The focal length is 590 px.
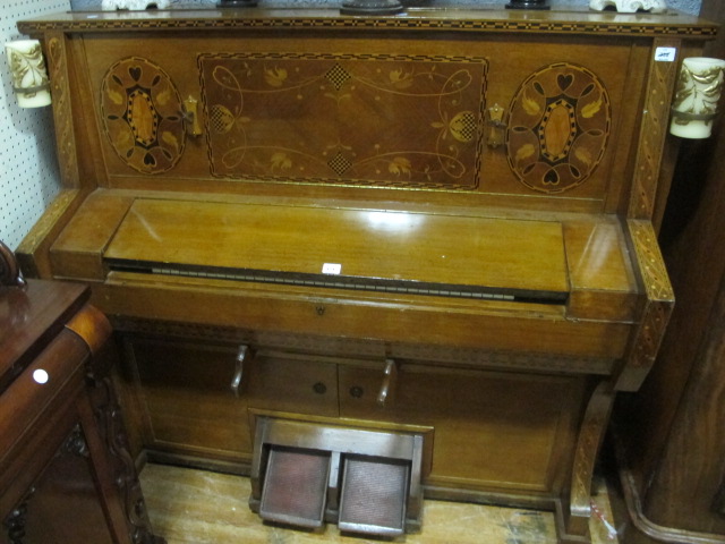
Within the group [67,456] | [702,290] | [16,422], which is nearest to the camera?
[16,422]

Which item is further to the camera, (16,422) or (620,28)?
(620,28)

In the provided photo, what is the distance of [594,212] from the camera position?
1380 mm

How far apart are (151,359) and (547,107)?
1.25 metres

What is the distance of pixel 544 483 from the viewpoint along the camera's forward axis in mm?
1700

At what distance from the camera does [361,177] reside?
1.45 meters

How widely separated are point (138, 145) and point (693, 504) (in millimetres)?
1667

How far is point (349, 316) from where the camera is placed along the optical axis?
4.26 feet

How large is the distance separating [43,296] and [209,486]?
1.00 metres

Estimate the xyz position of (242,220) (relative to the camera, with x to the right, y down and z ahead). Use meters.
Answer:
(-0.29, -0.12, 1.43)

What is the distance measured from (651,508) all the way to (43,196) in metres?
1.82

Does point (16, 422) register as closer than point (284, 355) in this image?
Yes

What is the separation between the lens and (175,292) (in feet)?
4.45

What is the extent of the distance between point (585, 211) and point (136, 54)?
3.69 feet

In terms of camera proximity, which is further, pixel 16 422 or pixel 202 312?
pixel 202 312

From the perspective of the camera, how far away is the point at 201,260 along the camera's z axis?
1.35m

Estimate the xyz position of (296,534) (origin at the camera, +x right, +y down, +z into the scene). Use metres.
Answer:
(-0.19, 0.76, 1.71)

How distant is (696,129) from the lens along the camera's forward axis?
1.22 m

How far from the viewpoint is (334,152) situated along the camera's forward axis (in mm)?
1441

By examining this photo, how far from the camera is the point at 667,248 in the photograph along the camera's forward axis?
162cm

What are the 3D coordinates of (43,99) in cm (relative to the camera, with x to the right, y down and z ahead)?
(-78, -42, 145)

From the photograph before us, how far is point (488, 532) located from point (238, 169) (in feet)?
4.03

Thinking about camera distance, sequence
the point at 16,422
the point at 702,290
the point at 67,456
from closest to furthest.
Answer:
the point at 16,422 → the point at 67,456 → the point at 702,290
